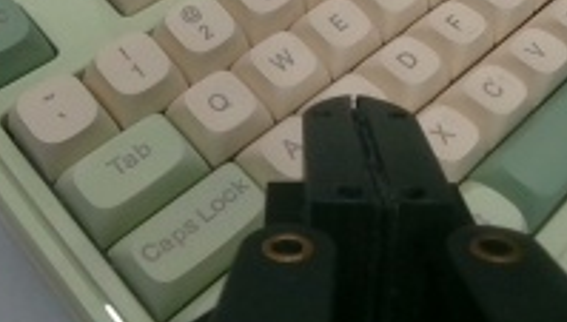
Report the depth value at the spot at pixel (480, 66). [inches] 6.0 in
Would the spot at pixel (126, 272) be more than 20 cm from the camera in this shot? no
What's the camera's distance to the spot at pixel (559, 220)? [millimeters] 136 mm
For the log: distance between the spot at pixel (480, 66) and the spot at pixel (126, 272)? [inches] 3.8 in
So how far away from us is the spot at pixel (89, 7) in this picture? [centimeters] 15.1 cm
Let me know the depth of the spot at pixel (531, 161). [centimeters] 13.9 cm
